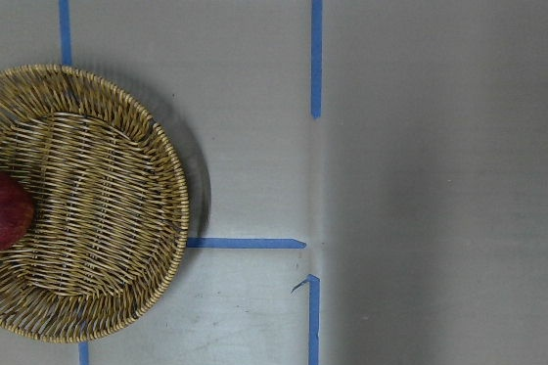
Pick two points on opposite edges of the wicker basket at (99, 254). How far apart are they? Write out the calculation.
Physical size ≈ 23.8 cm
Opposite edges: (94, 75), (94, 338)
Size in the image = 338 - 75 = 263 px
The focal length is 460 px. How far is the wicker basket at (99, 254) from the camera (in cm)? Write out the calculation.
Depth = focal length · physical size / size in the image = 460 · 23.8 / 263 = 41.6 cm
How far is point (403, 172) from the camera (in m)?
0.43
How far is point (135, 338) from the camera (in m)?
0.47
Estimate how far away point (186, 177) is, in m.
0.44
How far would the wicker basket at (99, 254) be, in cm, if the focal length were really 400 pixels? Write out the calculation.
Depth = focal length · physical size / size in the image = 400 · 23.8 / 263 = 36.2 cm
